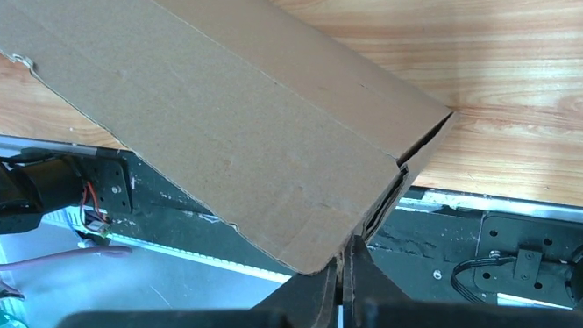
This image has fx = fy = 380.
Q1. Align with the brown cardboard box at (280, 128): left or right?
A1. Left.

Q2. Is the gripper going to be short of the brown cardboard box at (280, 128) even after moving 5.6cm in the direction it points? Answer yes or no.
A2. No.

